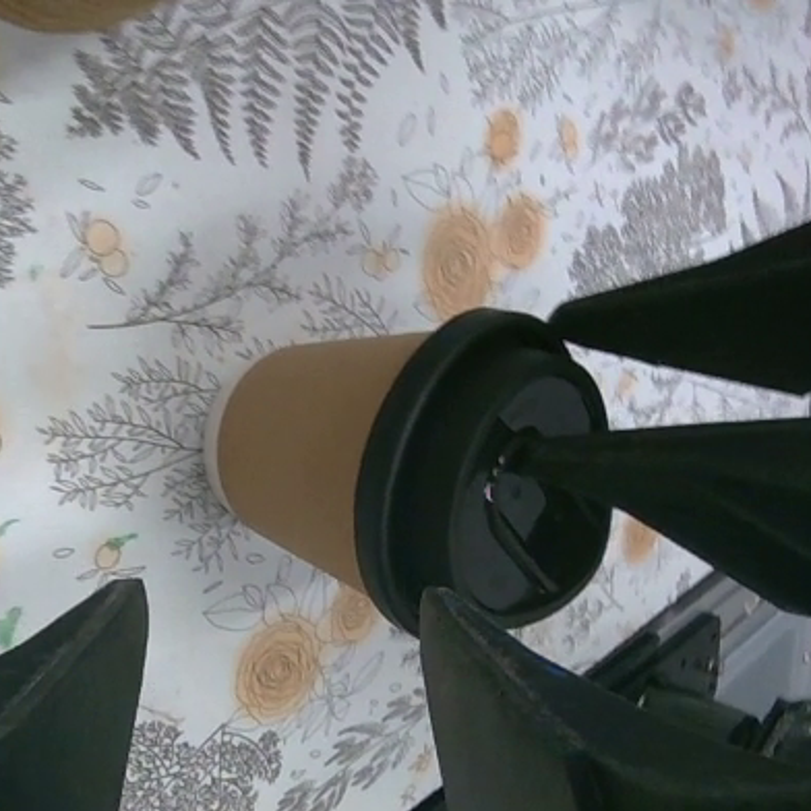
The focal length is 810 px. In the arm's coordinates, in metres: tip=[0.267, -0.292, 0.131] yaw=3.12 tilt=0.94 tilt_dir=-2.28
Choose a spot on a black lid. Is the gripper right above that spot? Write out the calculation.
Black lid: pixel (495, 381)
Going straight down, the gripper lands at: (29, 506)
Gap right in the picture ≈ 0.067 m
Gap up in the picture ≈ 0.037 m
Picture right, in the arm's axes = (cos(yaw), sin(yaw)) = (cos(3.12), sin(3.12)) = (-1.000, 0.022)
Picture up, in the arm's axes = (-sin(yaw), cos(yaw)) = (-0.022, -1.000)
Move = gap right · picture right + gap up · picture up = 0.067 · (-1.000, 0.022) + 0.037 · (-0.022, -1.000) = (-0.068, -0.036) m
New position = tip + move = (0.267, -0.292) + (-0.068, -0.036) = (0.199, -0.328) m
Distance to move = √((-0.068)² + (-0.036)²) = 0.077 m
Lined up (within 0.02 m)? 0.077 ≥ 0.02, so no
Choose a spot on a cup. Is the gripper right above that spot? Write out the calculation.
Cup: pixel (356, 449)
Going straight down, the gripper lands at: (29, 506)
Gap right in the picture ≈ 0.046 m
Gap up in the picture ≈ 0.021 m
Picture right, in the arm's axes = (cos(yaw), sin(yaw)) = (cos(3.12), sin(3.12)) = (-1.000, 0.022)
Picture up, in the arm's axes = (-sin(yaw), cos(yaw)) = (-0.022, -1.000)
Move = gap right · picture right + gap up · picture up = 0.046 · (-1.000, 0.022) + 0.021 · (-0.022, -1.000) = (-0.046, -0.020) m
New position = tip + move = (0.267, -0.292) + (-0.046, -0.020) = (0.221, -0.312) m
Distance to move = √((-0.046)² + (-0.020)²) = 0.050 m
Lined up (within 0.02 m)? 0.050 ≥ 0.02, so no
